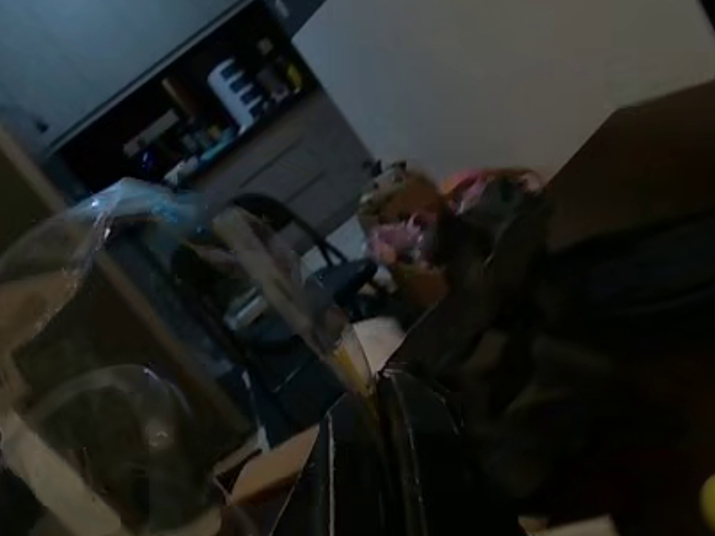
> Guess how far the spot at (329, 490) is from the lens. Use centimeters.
Approximately 7.8 centimeters
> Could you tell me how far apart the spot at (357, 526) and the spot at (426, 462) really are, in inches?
Approximately 0.4 inches
